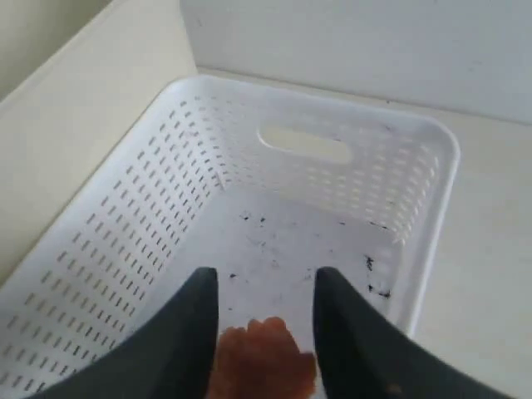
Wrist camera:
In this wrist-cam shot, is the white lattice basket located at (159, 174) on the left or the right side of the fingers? left
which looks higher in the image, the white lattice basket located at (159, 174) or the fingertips the white lattice basket located at (159, 174)
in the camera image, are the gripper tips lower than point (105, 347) no
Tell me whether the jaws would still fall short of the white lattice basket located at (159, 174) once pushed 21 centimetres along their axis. no
